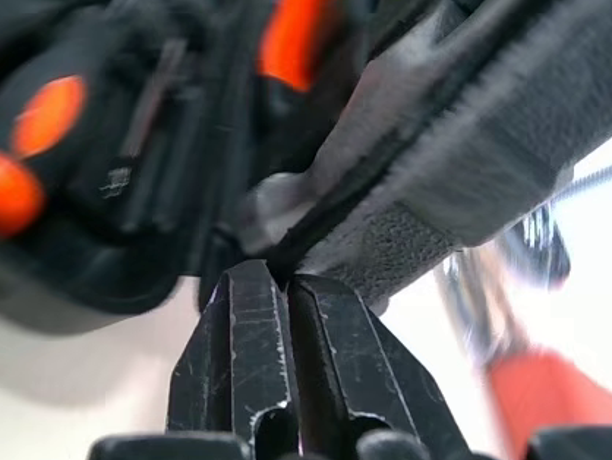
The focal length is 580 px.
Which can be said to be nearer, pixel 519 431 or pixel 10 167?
pixel 10 167

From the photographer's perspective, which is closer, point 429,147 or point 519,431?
point 429,147

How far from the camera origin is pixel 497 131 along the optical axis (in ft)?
0.328

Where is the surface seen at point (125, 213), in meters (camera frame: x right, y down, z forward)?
(-0.049, -0.005, 0.156)

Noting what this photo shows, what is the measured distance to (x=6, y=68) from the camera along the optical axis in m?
0.144

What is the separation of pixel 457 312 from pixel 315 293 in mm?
337

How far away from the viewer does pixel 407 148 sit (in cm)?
10.4

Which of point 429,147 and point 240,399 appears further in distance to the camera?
point 429,147

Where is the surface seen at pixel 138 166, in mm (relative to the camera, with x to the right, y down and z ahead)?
(-50, -19, 171)

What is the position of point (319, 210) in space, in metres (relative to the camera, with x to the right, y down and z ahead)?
(0.003, -0.004, 0.112)

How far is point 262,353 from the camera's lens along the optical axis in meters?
0.075

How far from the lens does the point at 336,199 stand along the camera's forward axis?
110mm

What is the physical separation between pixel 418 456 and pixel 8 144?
0.368 ft

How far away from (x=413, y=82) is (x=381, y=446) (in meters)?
0.065

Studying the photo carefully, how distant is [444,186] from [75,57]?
111mm

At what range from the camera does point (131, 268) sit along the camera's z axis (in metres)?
0.154

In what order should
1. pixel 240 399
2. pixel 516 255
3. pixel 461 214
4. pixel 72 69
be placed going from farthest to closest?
pixel 516 255, pixel 72 69, pixel 461 214, pixel 240 399

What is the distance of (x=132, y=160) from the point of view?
0.558ft

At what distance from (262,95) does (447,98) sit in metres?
0.095

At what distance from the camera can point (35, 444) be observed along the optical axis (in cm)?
13.1

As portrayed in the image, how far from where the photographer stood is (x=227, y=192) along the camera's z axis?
0.537 ft

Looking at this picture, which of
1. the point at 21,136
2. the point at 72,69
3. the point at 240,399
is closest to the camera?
the point at 240,399

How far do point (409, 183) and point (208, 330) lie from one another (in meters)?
0.044
